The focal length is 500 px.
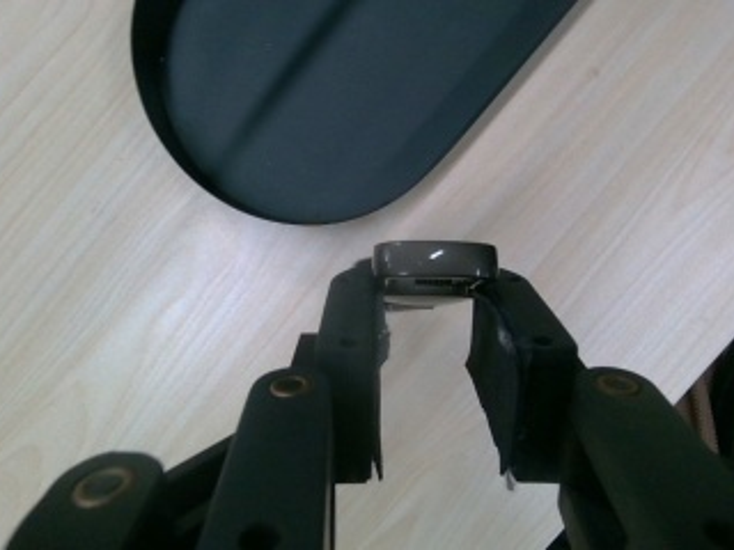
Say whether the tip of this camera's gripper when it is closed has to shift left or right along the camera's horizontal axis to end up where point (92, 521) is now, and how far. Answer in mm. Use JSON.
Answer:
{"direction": "left", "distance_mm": 40}

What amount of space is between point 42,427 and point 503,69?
0.30 metres

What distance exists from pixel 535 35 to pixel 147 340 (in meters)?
0.25

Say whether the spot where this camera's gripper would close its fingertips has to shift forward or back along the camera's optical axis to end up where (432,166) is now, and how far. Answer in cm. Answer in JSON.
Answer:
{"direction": "forward", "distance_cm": 13.1}

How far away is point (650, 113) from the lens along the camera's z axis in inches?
9.78

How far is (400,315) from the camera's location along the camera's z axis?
0.26m

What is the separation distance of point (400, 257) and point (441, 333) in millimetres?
171

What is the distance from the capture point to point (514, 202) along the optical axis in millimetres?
253

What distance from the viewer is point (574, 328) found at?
0.26 metres

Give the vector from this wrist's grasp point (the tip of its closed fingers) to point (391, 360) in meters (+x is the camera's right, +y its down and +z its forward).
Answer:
(0.000, 0.037, 0.148)

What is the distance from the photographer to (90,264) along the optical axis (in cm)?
25.4

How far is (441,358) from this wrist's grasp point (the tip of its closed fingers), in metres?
0.15

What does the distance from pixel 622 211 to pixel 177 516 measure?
0.836 ft

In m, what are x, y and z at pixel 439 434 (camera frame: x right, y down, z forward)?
(0.039, 0.085, 0.265)

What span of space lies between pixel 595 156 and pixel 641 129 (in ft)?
0.09

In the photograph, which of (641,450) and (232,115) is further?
(232,115)

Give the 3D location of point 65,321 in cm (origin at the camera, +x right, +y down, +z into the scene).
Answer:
(-15.4, 2.4, 25.8)

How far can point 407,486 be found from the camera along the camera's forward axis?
268mm

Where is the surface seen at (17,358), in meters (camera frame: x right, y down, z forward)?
(-0.180, 0.043, 0.260)

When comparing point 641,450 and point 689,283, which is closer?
point 641,450

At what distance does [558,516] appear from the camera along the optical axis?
27.1 cm

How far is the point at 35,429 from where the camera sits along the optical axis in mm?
264

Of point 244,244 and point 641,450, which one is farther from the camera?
point 244,244

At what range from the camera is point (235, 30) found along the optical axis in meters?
0.24
